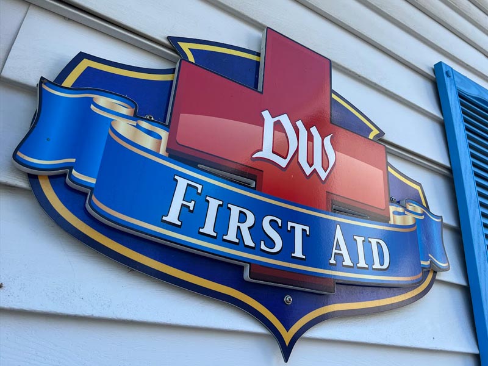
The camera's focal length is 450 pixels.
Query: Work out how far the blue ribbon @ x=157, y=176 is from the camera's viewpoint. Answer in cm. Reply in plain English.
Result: Measured from the camera, the blue ribbon @ x=157, y=176 is 72.7 centimeters away.
